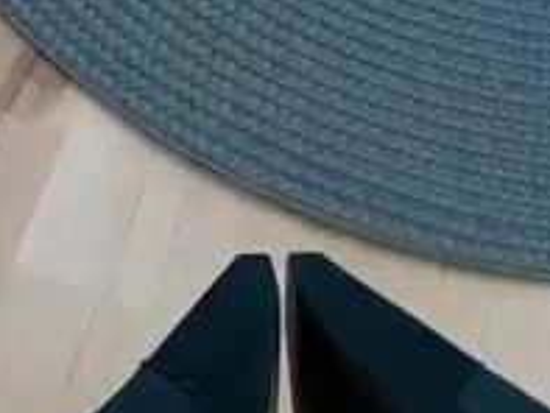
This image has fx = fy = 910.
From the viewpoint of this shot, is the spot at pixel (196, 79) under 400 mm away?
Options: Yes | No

Yes

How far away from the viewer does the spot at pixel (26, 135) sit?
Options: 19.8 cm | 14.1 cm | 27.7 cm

19.8 cm

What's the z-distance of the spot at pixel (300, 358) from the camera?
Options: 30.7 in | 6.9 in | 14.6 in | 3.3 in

3.3 in

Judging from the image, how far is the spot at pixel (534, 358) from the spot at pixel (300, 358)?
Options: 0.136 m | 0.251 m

0.136 m

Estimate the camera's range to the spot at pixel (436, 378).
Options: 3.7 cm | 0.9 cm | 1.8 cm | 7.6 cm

7.6 cm

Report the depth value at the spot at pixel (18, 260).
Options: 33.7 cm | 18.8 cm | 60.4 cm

18.8 cm

